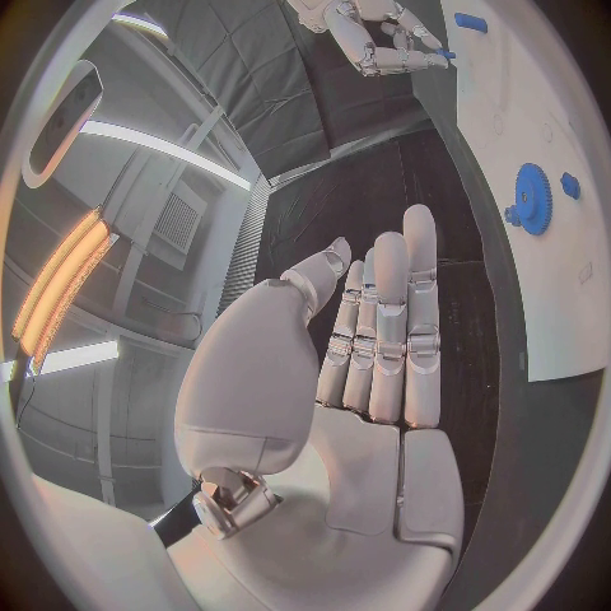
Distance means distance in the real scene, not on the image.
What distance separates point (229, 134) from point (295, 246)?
2364mm

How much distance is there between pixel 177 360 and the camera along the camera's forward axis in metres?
1.38

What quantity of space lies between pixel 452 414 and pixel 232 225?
231.9cm

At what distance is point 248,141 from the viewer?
0.96 metres

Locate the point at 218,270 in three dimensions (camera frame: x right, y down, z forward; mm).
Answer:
(-1059, -342, 1840)

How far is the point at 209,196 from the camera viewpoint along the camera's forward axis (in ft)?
5.79

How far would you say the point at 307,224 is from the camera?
1.04 metres

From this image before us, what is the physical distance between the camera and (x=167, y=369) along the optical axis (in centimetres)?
129.0

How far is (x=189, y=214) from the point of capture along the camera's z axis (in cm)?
157.3

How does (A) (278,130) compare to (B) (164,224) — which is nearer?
(A) (278,130)

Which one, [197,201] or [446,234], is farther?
[197,201]

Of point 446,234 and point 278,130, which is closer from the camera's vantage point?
point 446,234

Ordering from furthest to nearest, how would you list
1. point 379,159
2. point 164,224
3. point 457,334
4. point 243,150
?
point 243,150
point 164,224
point 379,159
point 457,334

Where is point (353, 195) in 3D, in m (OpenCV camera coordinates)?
(0.259, -0.531, 0.933)

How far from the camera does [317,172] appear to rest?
1.11m

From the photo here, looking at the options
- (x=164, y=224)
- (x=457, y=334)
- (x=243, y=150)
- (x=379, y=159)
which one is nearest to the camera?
(x=457, y=334)

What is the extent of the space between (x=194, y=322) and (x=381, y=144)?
6.918ft

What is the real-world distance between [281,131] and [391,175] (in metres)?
0.73

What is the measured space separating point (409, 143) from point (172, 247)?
219.7 centimetres

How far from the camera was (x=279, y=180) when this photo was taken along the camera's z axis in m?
1.30

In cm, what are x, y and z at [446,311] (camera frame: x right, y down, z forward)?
(57.8, 1.4, 60.3)

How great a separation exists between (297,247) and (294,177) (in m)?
0.55

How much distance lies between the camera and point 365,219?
86.6 cm
